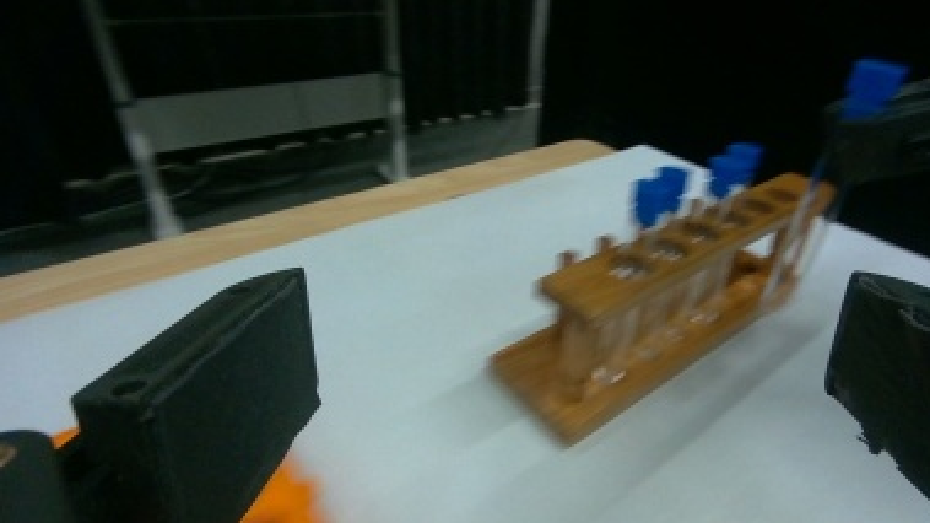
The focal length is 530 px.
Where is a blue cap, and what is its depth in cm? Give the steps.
Location: (872, 84)
Endpoints: (871, 113), (880, 60)
Size in pixels = sqrt((880 - 871)^2 + (113 - 60)^2) = 54 px
Real size: about 1.9 cm
Distance = focal length * real size / size in pixels = 530 * 1.9 / 54 = 18.6 cm
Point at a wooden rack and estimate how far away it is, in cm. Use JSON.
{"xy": [634, 337], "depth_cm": 29.3}
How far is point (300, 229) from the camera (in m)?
0.476
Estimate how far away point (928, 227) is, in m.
0.774
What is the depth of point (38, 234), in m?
1.550
